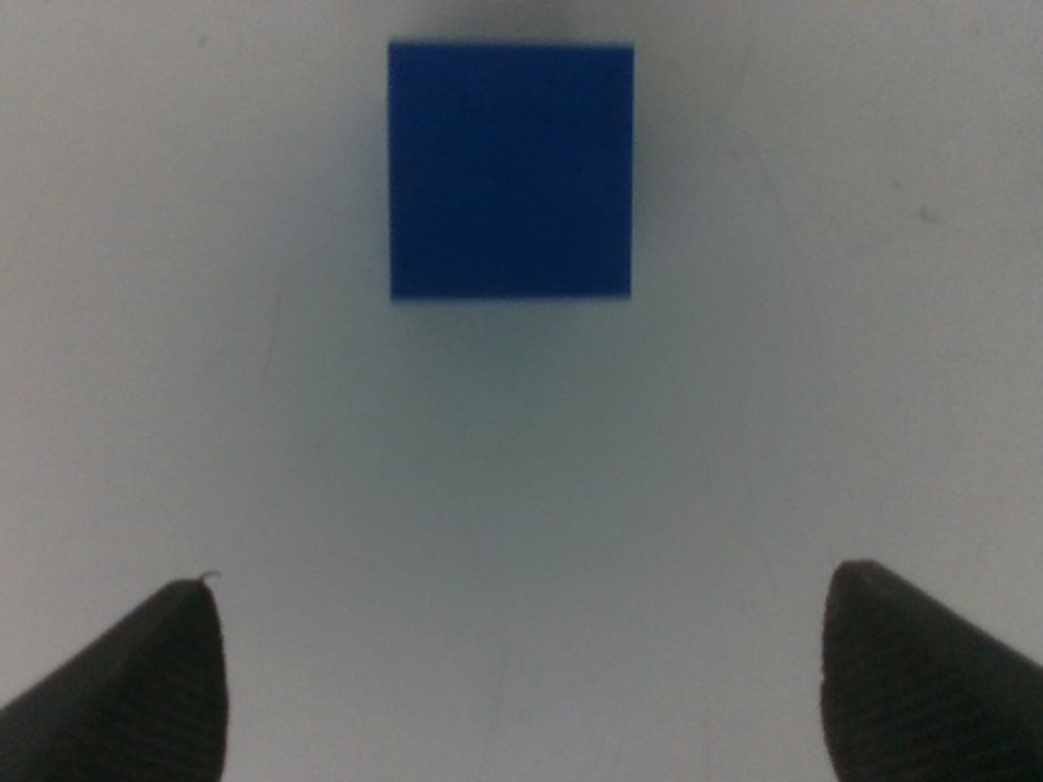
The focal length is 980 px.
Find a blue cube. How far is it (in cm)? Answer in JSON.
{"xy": [511, 170], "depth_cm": 19.9}
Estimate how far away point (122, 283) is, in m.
0.244
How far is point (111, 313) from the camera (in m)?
0.244
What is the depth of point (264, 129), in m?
0.242
